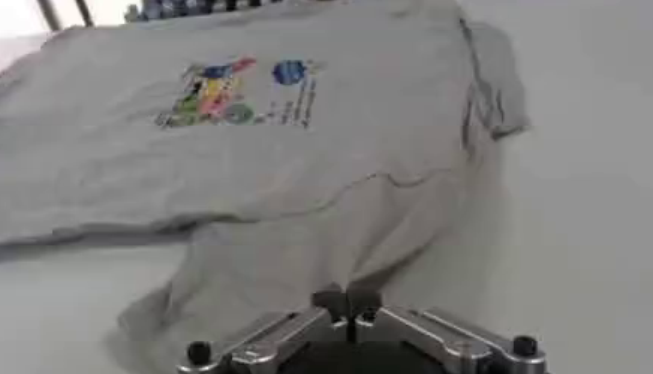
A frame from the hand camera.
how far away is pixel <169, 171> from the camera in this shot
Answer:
39.7 cm
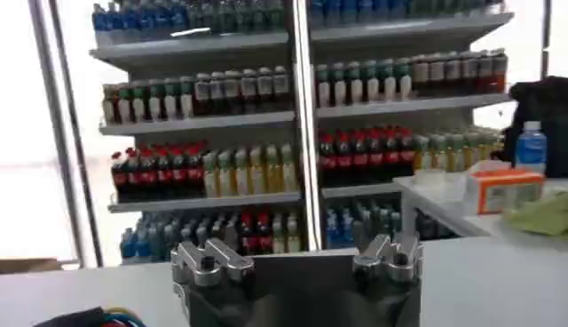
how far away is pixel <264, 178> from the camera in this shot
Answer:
134.3 cm
